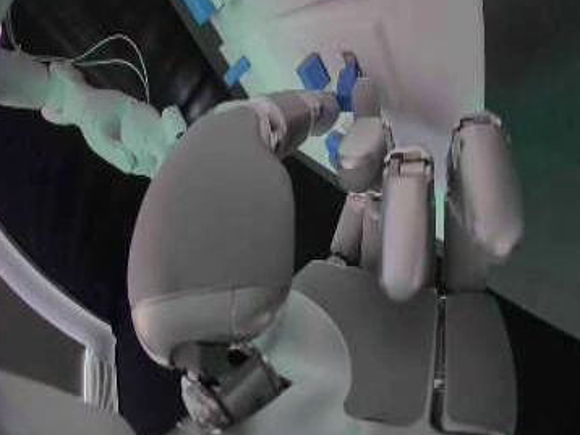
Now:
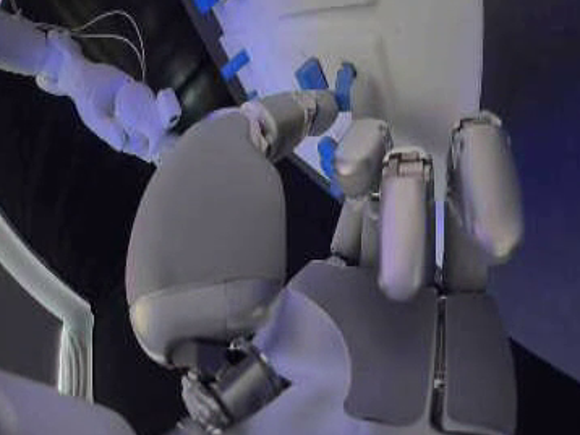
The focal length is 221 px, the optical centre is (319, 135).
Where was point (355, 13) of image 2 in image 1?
[351, 1]
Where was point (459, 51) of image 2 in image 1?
[459, 23]
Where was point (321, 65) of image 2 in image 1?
[322, 59]
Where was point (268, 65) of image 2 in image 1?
[268, 67]
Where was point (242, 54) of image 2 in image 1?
[242, 60]
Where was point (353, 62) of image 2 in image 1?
[353, 50]
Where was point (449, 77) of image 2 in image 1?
[451, 51]
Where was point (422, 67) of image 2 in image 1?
[422, 45]
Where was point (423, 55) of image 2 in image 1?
[423, 33]
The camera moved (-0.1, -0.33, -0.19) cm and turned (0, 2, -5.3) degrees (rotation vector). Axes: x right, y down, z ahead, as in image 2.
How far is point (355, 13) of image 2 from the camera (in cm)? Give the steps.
Same point in image 1: (351, 1)
Lens distortion: too large to triangulate
Depth ≈ 11.7 cm
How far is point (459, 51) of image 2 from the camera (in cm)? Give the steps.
Same point in image 1: (459, 23)
Lens distortion: too large to triangulate
Depth ≈ 8.3 cm
